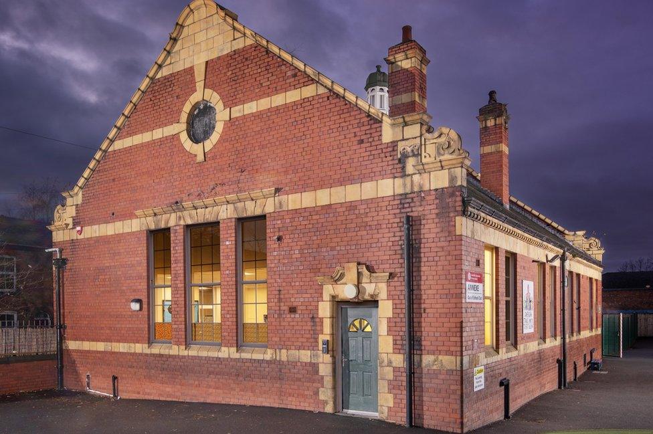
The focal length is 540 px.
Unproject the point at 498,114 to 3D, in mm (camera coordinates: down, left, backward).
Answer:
(-2809, -4728, -14781)

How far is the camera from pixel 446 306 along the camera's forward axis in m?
9.02

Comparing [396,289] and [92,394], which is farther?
[92,394]

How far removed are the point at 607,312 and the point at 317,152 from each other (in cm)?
3903

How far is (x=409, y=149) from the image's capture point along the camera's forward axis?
31.6ft

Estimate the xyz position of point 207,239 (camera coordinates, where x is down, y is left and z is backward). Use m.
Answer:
(0.52, 2.82, -12.73)

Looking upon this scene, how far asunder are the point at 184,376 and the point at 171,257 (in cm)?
278

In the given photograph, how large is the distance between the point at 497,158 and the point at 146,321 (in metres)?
10.2

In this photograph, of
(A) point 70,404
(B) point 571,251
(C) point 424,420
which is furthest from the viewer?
(B) point 571,251

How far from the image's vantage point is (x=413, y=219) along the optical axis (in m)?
9.49

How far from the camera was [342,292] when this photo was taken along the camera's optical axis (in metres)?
10.1

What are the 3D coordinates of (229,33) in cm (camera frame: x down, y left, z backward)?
(-427, 225, -1255)

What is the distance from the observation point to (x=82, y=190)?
15172 millimetres

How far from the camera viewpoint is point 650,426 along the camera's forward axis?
9.80 m

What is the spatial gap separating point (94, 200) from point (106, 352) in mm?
4110

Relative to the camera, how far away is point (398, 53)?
34.0 ft

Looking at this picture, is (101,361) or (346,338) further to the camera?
(101,361)

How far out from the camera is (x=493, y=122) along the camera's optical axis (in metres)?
14.9

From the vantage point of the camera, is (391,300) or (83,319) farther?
(83,319)

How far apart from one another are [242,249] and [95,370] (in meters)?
5.95

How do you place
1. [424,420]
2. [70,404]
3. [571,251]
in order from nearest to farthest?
[424,420] → [70,404] → [571,251]

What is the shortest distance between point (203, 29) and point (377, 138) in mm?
5912

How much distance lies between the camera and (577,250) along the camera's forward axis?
19438 millimetres
